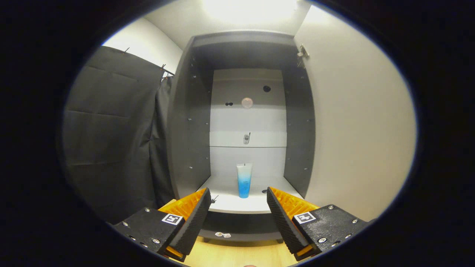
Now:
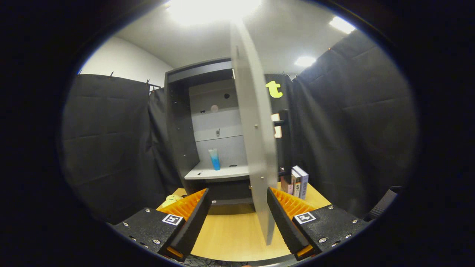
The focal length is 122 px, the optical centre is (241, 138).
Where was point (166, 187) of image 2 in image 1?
[157, 194]
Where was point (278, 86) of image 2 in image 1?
hidden
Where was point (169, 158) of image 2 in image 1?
[168, 161]
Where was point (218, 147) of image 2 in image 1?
[246, 161]
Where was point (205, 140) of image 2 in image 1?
[224, 146]
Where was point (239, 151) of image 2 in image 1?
[276, 171]
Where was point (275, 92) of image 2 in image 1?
hidden
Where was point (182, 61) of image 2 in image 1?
hidden
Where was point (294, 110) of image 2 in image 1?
hidden
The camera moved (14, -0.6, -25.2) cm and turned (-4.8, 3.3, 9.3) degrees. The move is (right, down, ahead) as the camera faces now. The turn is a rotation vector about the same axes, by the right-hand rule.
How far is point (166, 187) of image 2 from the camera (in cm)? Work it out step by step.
Match in image 1: (157, 194)
Lens distortion: too large to triangulate
Depth ≈ 96.3 cm
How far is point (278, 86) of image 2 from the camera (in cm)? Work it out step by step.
Match in image 1: hidden, so can't triangulate
Depth ≈ 127.5 cm
